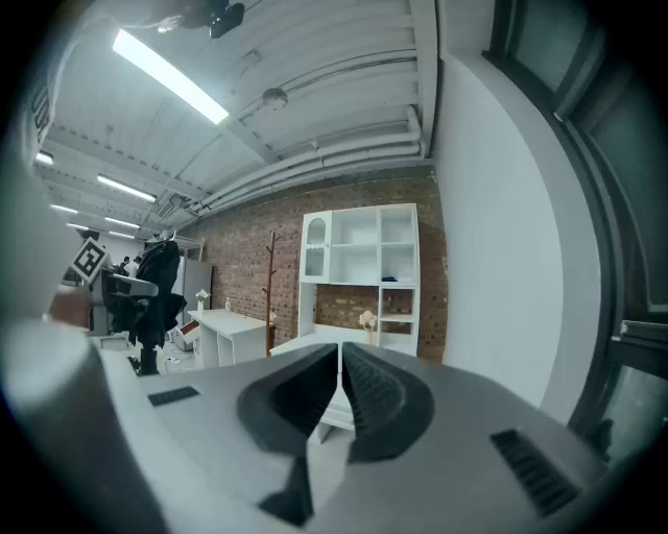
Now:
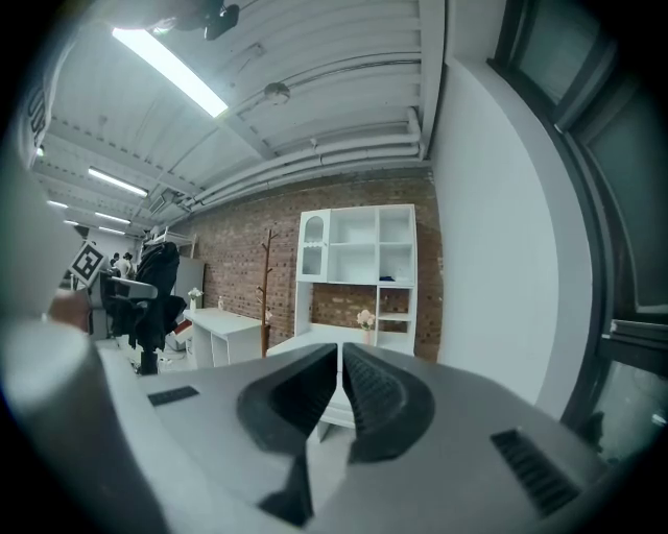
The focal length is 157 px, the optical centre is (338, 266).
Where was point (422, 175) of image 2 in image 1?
[424, 174]
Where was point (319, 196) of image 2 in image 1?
[322, 198]
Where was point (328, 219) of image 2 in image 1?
[330, 220]
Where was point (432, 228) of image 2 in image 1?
[436, 228]
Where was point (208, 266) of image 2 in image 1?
[215, 268]
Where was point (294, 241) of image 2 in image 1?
[298, 243]
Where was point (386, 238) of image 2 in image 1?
[388, 238]
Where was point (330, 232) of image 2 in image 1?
[332, 233]
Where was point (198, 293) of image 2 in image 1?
[206, 295]
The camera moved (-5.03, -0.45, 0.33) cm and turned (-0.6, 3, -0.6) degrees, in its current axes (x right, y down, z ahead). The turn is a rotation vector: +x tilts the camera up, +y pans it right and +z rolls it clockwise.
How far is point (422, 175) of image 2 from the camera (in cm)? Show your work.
Match in image 1: (424, 174)
Lens distortion: too large to triangulate
Estimated depth: about 146.5 cm
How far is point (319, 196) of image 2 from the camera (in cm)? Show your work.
Match in image 1: (322, 198)
Lens distortion: small
Corrected for the turn = (322, 198) rotated by (0.6, -3, 0.6) degrees = (314, 195)
Disparity in x = 314 - 319 = -5 px, too small to triangulate
Estimated depth: about 177.5 cm
